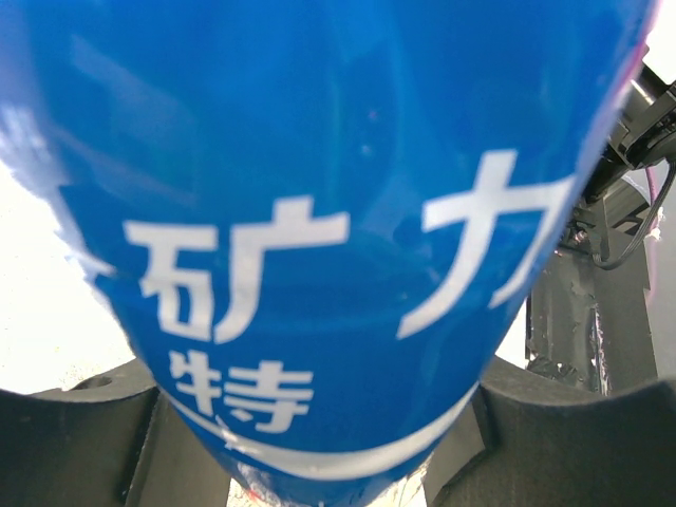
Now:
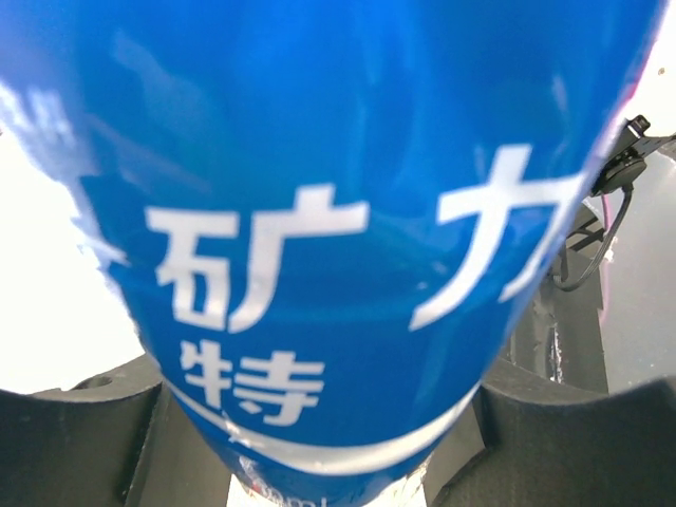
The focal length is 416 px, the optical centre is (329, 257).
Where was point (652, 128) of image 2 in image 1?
out of view
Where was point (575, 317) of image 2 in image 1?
[617, 297]
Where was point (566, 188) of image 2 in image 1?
moved
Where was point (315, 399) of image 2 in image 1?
moved
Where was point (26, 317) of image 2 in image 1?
[70, 299]
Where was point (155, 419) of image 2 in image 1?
on the gripper
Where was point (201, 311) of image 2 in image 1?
moved
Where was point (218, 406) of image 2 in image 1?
moved
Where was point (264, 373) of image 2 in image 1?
moved
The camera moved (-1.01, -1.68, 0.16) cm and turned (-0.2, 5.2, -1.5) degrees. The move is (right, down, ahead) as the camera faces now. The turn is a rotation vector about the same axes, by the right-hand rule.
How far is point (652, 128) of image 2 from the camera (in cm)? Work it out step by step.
Match in image 1: out of view, so can't triangulate
Depth by eye ~ 34.4 cm
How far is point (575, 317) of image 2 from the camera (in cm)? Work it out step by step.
Match in image 1: (617, 297)
Lens distortion: small
With the camera's turn undone = (617, 297) rotated by (0.2, -5.2, 1.5) degrees = (563, 300)
Shift in y = 300 - 317 = -17 px
Pixels from centre = 300 - 257 = 43 px
Depth = (focal length * move down - pixels from centre * move ahead) / shift = (416 * (-1.68) - 43 * 0.16) / (-17) = (-698.88 - 6.88) / (-17) = -705.76 / (-17) = 41.5 cm
